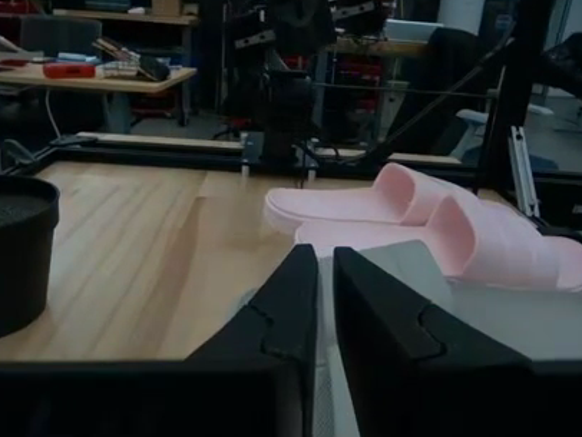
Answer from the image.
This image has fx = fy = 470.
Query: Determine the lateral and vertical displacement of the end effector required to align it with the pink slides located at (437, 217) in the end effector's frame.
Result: It's 12.6 cm to the right and 10.5 cm down.
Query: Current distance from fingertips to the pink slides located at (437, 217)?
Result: 32.5 cm, roughly.
